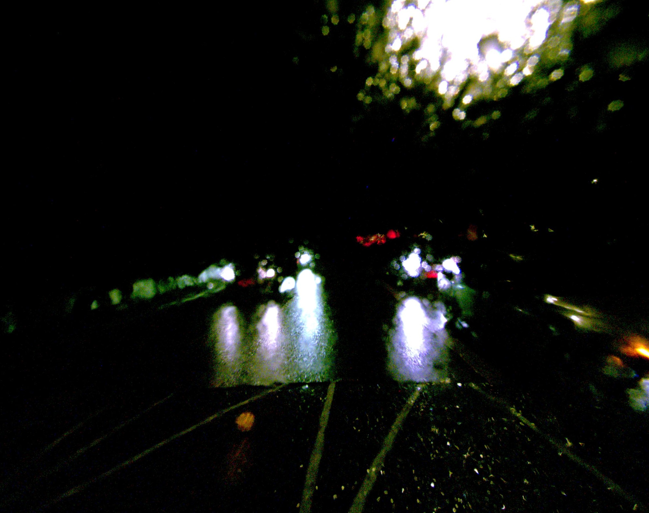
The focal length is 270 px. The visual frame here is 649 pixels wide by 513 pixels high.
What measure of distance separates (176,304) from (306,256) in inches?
484

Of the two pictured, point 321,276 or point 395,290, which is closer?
point 395,290

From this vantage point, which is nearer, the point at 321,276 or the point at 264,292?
the point at 264,292

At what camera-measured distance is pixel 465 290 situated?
4.42 m

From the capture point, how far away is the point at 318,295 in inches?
362

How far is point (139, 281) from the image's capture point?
316 inches

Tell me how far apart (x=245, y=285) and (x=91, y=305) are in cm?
356

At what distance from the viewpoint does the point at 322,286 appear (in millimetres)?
11032

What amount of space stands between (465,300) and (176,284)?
30.6 feet

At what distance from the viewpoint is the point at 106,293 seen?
698cm

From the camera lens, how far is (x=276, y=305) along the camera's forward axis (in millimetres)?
7944

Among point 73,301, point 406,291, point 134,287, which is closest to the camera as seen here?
point 73,301

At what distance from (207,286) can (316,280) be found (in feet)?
15.6

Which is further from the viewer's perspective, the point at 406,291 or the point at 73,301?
the point at 406,291

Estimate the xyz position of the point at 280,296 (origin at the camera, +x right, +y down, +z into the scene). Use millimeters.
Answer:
(-1498, 1354, 9237)

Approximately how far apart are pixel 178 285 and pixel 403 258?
26.9ft

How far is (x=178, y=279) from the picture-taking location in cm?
996

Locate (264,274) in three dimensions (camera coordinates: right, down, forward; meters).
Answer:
(-1.93, 0.57, 8.60)

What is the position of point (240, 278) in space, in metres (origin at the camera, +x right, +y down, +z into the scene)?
(-2.59, 0.67, 8.36)

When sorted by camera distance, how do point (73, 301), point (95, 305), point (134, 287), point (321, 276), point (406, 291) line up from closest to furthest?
point (73, 301) < point (95, 305) < point (134, 287) < point (406, 291) < point (321, 276)

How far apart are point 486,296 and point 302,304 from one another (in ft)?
17.0

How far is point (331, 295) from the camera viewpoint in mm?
9296

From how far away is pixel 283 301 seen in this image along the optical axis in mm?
8574
